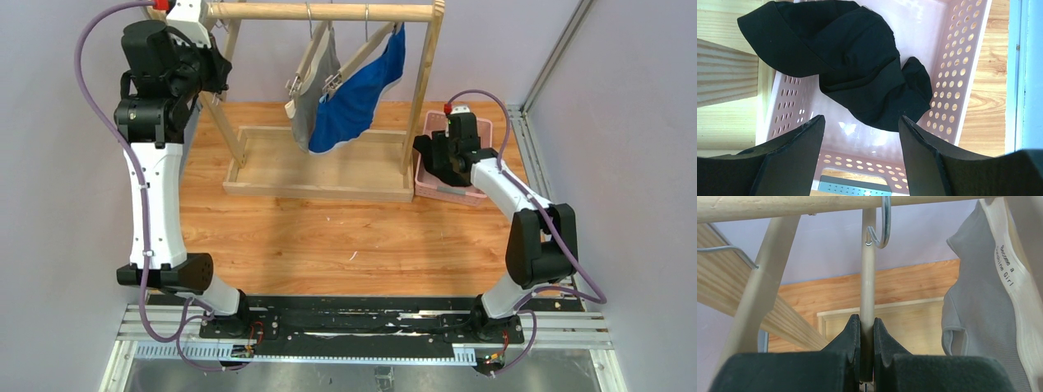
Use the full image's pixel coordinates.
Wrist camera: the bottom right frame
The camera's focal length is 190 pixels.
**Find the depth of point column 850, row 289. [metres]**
0.697

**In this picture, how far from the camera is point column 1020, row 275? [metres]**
0.180

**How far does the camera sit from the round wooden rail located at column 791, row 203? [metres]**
0.084

